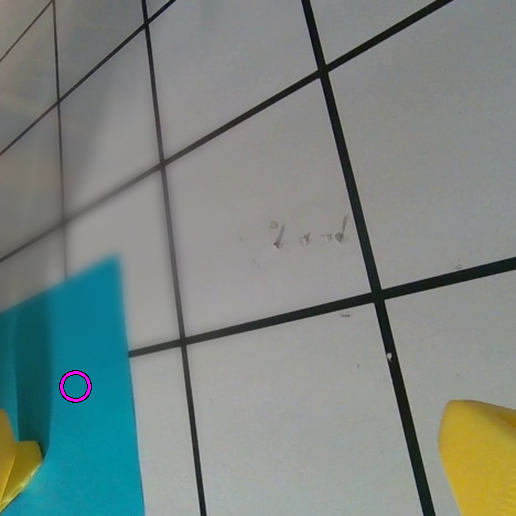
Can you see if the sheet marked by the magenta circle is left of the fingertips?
Yes
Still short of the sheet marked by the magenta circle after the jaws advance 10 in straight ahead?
No
